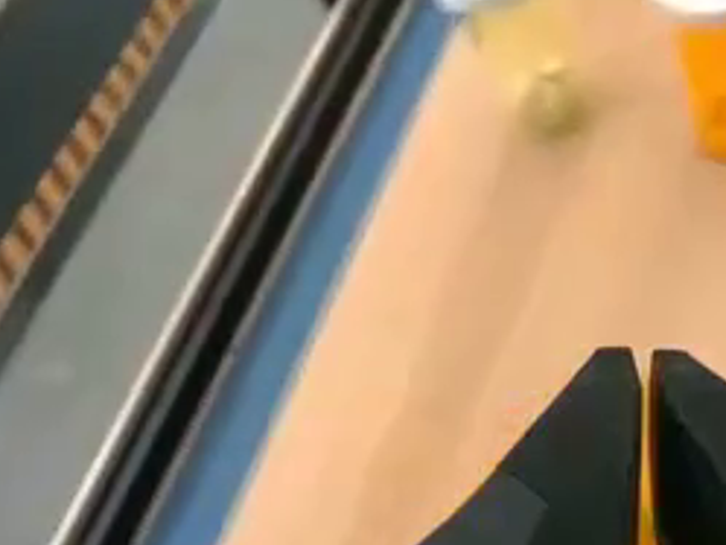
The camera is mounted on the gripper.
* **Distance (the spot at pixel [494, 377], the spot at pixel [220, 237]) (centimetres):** 27.7
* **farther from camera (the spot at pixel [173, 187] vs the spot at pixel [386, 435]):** spot at pixel [173, 187]
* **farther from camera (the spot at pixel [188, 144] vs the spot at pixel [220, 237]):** spot at pixel [188, 144]
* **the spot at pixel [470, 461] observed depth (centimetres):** 23.2
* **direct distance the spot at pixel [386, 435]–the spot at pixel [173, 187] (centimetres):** 159.5
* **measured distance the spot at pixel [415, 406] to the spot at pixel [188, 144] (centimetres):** 164.1
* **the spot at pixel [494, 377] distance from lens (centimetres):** 23.9
